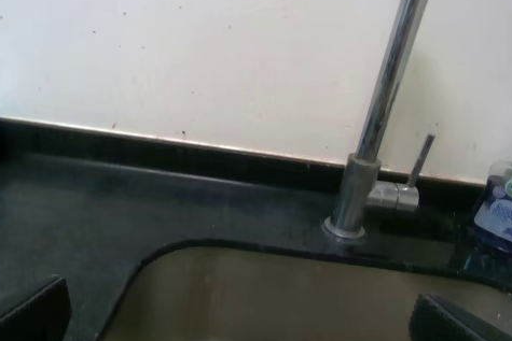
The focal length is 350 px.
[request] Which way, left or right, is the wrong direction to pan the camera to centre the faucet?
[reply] left
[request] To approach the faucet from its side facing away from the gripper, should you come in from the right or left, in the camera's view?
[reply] right
